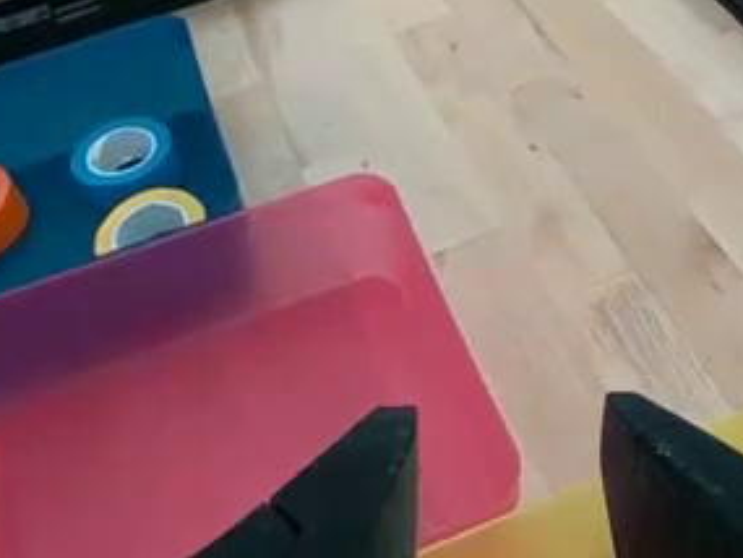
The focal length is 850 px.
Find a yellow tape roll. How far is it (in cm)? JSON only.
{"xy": [157, 212], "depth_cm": 46.3}
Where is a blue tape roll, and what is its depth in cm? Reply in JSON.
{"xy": [123, 160], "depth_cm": 51.4}
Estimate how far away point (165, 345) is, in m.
0.443
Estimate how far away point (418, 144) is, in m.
0.519
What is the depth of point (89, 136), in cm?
51.4
